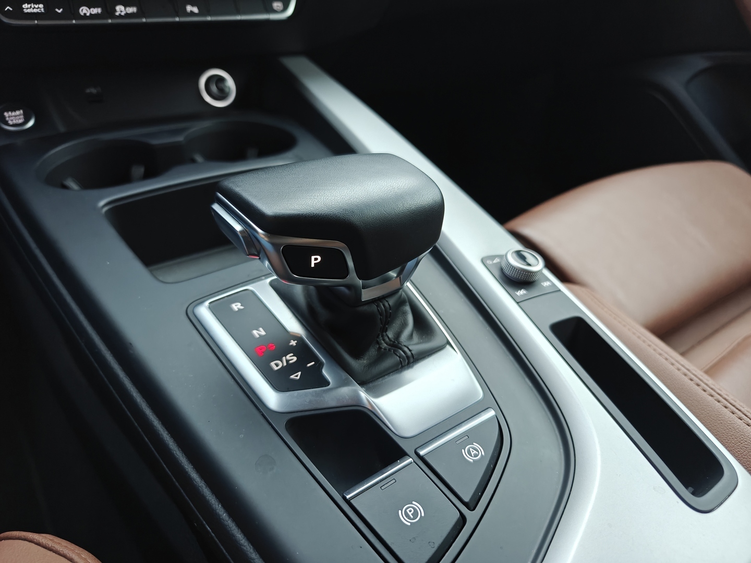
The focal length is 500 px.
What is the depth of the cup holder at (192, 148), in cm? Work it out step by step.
Endpoints: (46, 172), (295, 138)
True size ≈ 19.8 cm
Size in pixels = √((295 - 46)² + (172 - 138)²) = 251 px
Depth = focal length × true size / size in pixels = 500 × 19.8 / 251 = 39.4 cm
